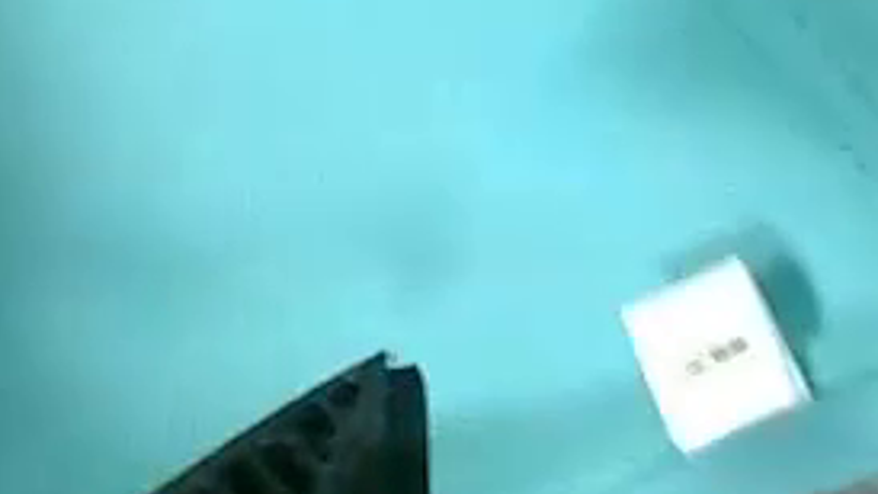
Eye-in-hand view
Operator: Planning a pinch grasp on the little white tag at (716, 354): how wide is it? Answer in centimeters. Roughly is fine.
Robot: 2 centimeters wide.
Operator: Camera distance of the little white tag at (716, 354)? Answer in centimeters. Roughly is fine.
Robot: Approximately 16 centimeters.
